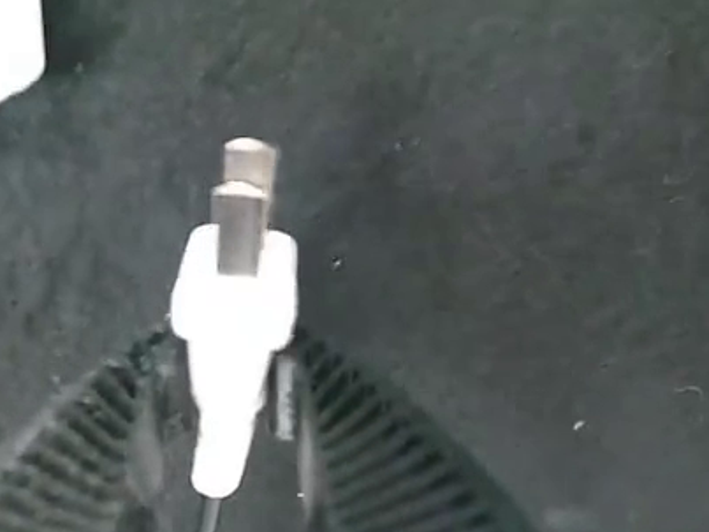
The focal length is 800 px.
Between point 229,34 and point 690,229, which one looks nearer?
point 229,34

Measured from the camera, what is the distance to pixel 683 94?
5.70 inches

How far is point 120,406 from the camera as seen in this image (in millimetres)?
105

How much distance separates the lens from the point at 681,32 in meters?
0.141

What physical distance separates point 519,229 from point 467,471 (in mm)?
62

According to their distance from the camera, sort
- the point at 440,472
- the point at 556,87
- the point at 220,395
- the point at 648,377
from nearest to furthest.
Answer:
the point at 440,472 → the point at 220,395 → the point at 556,87 → the point at 648,377

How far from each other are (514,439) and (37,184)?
0.103 m

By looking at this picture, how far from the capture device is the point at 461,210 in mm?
146

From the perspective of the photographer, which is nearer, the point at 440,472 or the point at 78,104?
the point at 440,472

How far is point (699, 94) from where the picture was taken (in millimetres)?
145

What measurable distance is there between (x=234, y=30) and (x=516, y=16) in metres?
0.047

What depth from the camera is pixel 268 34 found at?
0.129 metres

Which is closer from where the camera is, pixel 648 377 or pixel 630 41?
pixel 630 41

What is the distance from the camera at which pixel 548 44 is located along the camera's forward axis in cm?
13.8

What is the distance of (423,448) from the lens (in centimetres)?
10.2

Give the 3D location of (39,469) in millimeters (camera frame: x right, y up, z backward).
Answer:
(-37, -24, -93)

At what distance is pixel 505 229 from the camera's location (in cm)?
14.8

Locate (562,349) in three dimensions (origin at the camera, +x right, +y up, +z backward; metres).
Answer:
(0.040, -0.016, -0.159)

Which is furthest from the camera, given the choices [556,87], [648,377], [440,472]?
[648,377]

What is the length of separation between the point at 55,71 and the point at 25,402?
0.062 meters

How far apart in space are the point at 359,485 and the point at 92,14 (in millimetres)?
83

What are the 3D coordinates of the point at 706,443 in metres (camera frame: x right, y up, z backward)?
(0.071, -0.036, -0.172)

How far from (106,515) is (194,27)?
0.253 feet
